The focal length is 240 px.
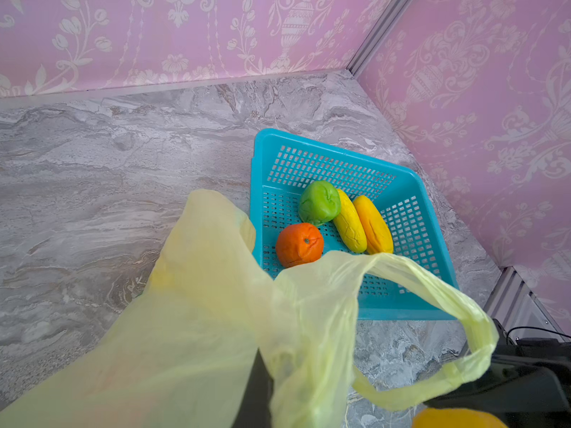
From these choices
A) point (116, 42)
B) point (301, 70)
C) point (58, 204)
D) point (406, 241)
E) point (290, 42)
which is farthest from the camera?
point (301, 70)

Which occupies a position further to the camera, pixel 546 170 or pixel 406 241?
pixel 546 170

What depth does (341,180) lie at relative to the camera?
1.582 ft

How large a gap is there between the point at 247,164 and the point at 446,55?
608 mm

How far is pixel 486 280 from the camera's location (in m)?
0.630

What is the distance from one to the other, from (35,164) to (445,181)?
937 millimetres

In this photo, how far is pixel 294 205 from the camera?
0.473m

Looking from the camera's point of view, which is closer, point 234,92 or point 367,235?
point 367,235

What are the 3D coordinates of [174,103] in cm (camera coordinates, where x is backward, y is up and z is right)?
(-45.1, 19.8, -21.4)

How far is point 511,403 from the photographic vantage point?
166 millimetres

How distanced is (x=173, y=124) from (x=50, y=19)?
19.1cm

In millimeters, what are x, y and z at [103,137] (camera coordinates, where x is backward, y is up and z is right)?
(-370, 115, -292)

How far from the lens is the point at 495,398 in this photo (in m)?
0.167

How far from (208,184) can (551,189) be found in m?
0.781

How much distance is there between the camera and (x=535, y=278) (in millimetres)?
674

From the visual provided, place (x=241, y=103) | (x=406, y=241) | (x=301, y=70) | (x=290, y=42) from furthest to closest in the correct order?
(x=301, y=70)
(x=290, y=42)
(x=241, y=103)
(x=406, y=241)

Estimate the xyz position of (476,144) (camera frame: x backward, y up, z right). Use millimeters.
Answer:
(-666, 174, 510)

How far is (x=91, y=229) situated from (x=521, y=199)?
36.36 inches

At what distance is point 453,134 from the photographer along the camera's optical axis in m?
0.694

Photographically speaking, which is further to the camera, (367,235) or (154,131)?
(367,235)

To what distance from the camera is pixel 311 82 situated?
671mm

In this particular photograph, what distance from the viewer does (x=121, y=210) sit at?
1.112ft

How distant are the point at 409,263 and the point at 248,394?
0.453 ft
